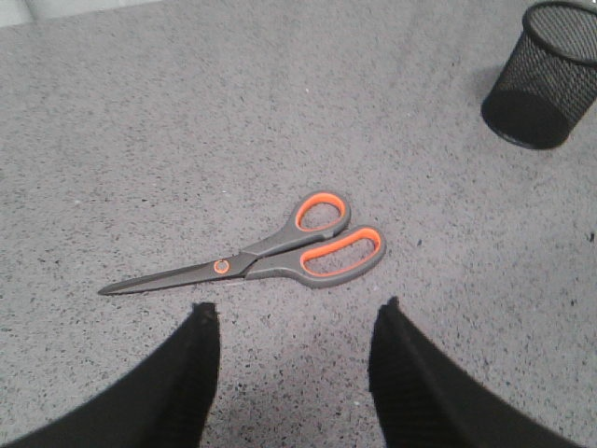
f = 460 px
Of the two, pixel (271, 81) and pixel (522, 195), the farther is pixel (271, 81).
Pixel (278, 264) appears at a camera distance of 32.0 centimetres.
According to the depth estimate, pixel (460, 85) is 46.6 centimetres from the camera.
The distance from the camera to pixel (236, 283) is 32.2 centimetres.
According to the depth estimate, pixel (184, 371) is 8.2 centimetres from the camera.
